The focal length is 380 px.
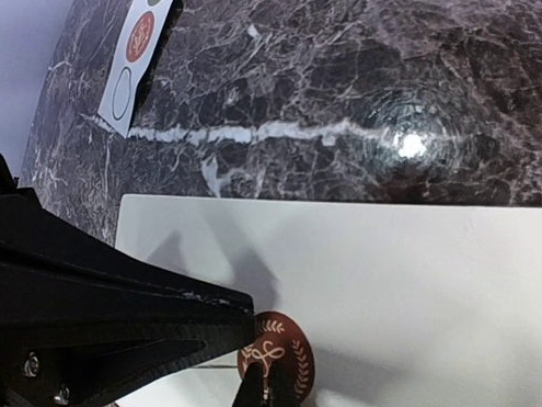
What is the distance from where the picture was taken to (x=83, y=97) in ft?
0.888

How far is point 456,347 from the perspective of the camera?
6.9 cm

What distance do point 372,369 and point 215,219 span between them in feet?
0.239

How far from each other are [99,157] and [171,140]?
0.092 m

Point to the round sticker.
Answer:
(277, 354)

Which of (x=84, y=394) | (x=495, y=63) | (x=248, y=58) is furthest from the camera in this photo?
(x=248, y=58)

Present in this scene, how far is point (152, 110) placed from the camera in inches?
6.90

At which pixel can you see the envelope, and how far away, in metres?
(472, 284), 0.069 metres

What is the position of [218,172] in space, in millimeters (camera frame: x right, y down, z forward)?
(-19, -11, 132)

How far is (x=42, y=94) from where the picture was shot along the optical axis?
430 millimetres

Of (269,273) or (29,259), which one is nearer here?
(29,259)

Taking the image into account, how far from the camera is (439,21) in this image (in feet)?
0.261

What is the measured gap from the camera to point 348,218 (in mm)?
92

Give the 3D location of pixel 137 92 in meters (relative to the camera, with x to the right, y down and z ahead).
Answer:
(-0.074, -0.060, 0.192)

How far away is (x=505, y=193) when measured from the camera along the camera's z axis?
0.067 metres

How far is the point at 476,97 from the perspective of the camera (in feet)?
0.238

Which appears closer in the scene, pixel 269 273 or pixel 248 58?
pixel 269 273

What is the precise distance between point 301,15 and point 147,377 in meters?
0.123

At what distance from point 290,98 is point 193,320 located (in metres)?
0.070
